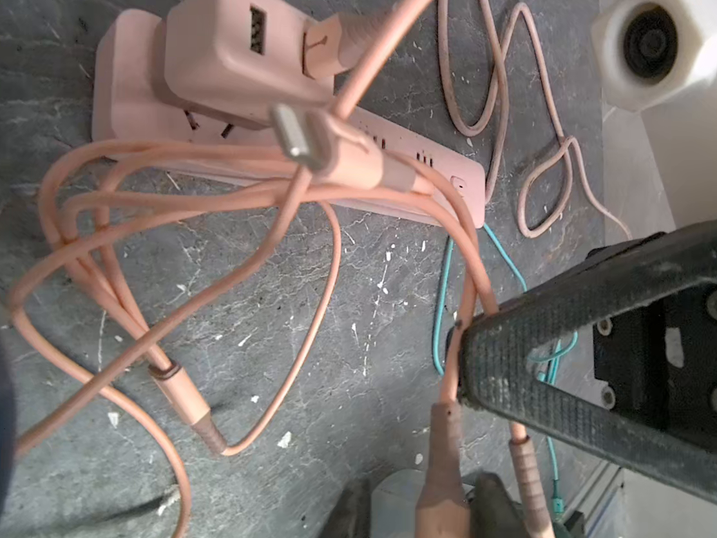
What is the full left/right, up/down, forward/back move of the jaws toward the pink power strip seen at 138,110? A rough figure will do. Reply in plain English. The gripper-frame move from the fingertips to the pink power strip seen at 138,110 is 0.09 m left, 0.07 m up and 0.08 m forward.
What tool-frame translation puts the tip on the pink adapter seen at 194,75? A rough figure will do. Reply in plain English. The hand-frame displacement from the fingertips to the pink adapter seen at 194,75 is 0.07 m left, 0.08 m up and 0.07 m forward.
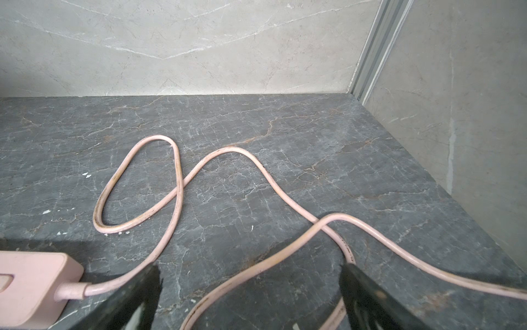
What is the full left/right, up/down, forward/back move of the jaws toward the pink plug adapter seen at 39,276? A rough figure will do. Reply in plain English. The gripper-frame move from the fingertips to the pink plug adapter seen at 39,276 is 0.16 m left, 0.05 m down and 0.03 m forward.
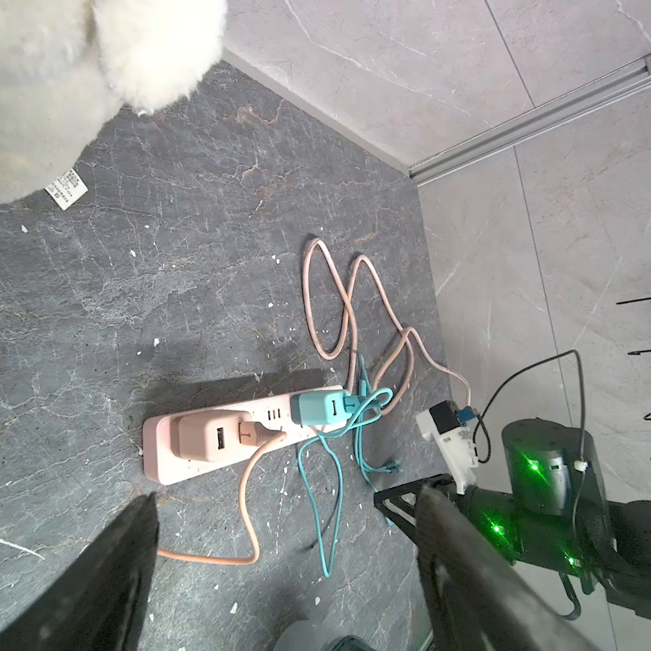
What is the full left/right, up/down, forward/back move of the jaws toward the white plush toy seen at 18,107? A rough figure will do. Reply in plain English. The gripper-frame move from the fingertips to the white plush toy seen at 18,107 is 0.12 m left, 0.09 m up and 0.12 m forward.
